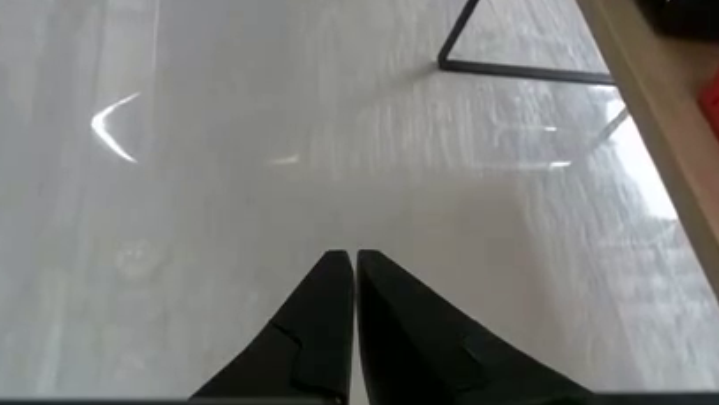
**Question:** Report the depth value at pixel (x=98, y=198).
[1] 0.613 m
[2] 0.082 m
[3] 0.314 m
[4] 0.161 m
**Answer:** [3]

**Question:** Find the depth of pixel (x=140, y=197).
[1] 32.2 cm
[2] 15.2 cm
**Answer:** [1]

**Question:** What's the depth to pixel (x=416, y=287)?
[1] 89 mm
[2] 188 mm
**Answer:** [1]

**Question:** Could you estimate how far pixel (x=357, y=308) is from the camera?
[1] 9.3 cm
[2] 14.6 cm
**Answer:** [1]

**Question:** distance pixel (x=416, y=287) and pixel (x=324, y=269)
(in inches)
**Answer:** 0.6 in

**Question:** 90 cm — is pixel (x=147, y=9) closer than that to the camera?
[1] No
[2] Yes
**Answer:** [2]

